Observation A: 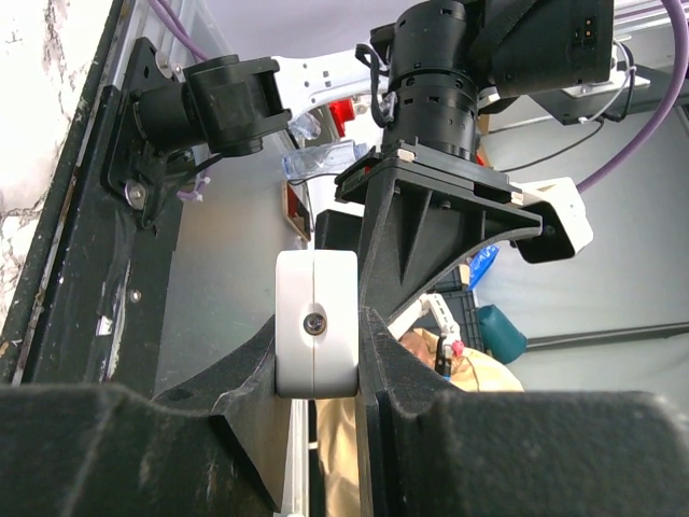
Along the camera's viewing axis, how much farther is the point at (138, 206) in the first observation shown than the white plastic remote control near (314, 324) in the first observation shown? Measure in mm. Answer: 311 millimetres
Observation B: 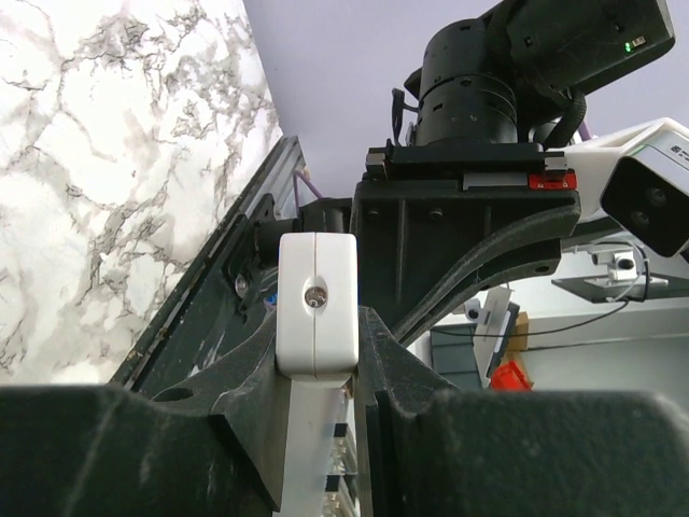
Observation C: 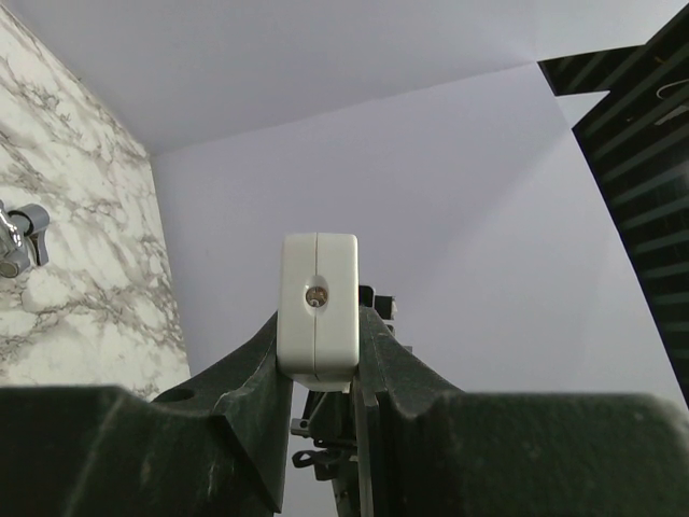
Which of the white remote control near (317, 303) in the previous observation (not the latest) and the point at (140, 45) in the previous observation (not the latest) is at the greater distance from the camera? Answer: the point at (140, 45) in the previous observation (not the latest)
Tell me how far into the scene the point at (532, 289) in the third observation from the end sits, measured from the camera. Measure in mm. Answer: 2439 millimetres
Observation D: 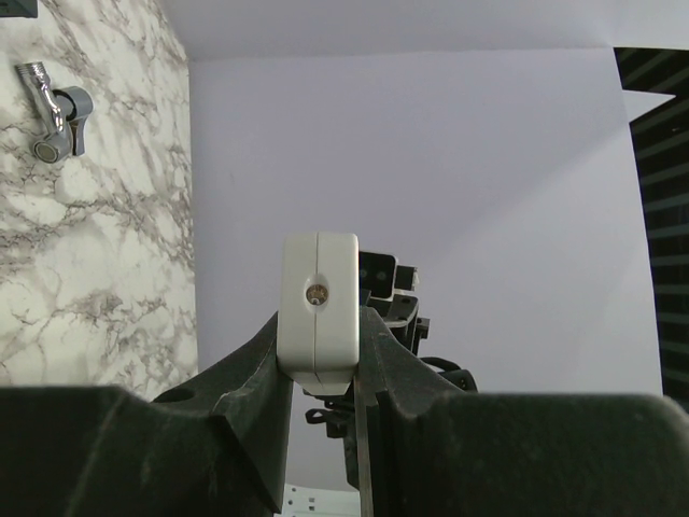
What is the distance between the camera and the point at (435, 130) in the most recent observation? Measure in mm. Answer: 891 millimetres
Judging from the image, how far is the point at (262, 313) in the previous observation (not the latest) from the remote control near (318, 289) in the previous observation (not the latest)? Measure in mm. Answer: 800 millimetres
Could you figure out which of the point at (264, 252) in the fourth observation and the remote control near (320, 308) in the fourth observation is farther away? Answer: the point at (264, 252) in the fourth observation
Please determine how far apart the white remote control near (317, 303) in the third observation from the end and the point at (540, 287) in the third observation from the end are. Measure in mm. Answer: 3329 millimetres
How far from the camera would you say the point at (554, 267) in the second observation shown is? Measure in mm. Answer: 219 millimetres
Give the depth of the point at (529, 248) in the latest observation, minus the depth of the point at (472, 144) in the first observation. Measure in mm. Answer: 613 millimetres
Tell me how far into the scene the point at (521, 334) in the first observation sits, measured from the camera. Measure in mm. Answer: 2290 millimetres
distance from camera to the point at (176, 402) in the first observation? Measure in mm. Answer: 69 millimetres
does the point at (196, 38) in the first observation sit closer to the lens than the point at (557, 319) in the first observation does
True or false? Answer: true
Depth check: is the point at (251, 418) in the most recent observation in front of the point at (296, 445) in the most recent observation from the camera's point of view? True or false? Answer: true
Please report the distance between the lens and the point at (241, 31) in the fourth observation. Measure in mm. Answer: 818 millimetres
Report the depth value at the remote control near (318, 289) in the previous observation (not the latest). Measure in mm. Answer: 100 millimetres
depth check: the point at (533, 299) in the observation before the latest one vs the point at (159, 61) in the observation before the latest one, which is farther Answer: the point at (533, 299) in the observation before the latest one
